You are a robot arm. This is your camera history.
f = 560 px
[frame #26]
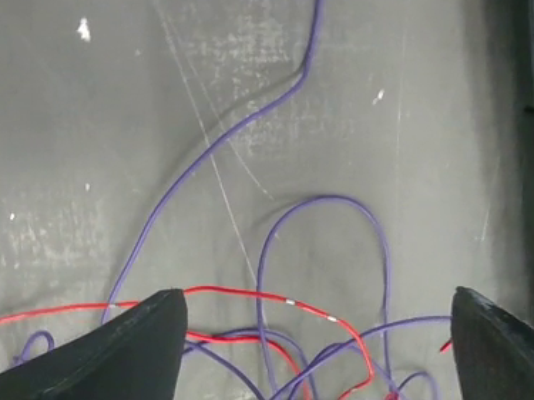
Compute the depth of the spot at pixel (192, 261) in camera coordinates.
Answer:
The camera is 22 cm from the spot at pixel (192, 261).
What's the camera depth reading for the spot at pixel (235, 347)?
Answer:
Somewhere near 25 cm.
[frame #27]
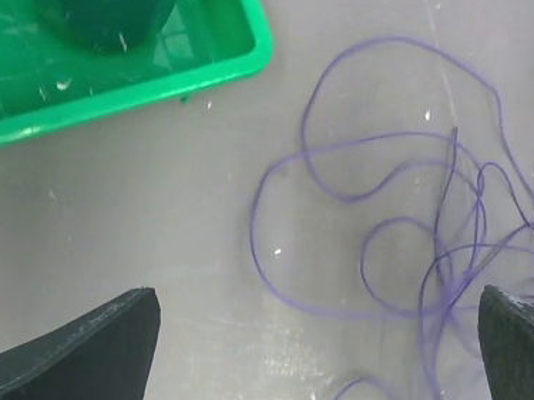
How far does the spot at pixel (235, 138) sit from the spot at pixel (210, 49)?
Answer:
About 6 cm, straight-line.
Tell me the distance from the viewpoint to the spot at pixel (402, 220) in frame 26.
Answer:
Roughly 26 cm.
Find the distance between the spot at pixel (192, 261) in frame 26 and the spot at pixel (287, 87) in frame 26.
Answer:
approx 8 cm
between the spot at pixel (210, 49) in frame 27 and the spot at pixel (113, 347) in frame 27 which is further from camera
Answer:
The spot at pixel (210, 49) in frame 27 is more distant.
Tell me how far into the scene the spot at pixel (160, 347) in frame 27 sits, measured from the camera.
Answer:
Depth: 35 cm.
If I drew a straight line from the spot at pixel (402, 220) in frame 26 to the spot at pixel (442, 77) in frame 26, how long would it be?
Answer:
About 7 cm.
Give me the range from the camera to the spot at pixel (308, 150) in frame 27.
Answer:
Roughly 39 cm.
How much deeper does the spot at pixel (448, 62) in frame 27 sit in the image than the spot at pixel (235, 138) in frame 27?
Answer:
That's about 6 cm.
